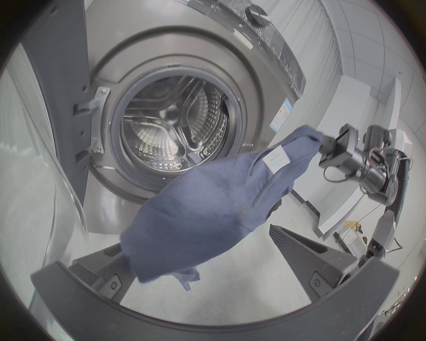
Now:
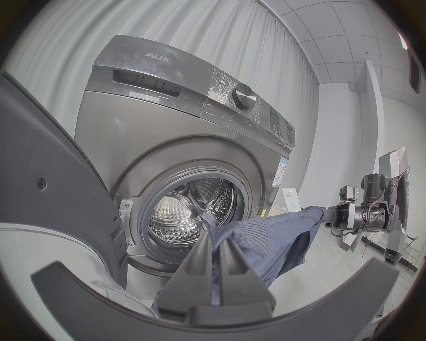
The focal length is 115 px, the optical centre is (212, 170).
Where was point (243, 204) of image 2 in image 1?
[235, 134]
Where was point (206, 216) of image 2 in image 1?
[193, 155]
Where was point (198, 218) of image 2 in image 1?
[184, 157]
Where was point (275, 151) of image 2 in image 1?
[280, 85]
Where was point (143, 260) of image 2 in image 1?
[112, 176]
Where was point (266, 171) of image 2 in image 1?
[267, 102]
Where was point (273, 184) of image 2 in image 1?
[272, 125]
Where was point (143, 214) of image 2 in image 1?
[119, 103]
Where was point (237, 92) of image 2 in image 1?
[251, 11]
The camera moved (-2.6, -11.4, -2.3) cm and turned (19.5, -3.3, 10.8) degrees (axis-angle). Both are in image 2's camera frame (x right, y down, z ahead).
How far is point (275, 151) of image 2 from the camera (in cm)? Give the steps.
Same point in image 1: (280, 85)
Lens distortion: too large to triangulate
Depth ≈ 33.5 cm
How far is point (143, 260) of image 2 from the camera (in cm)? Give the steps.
Same point in image 1: (112, 176)
Lens distortion: too large to triangulate
Depth ≈ 23.5 cm
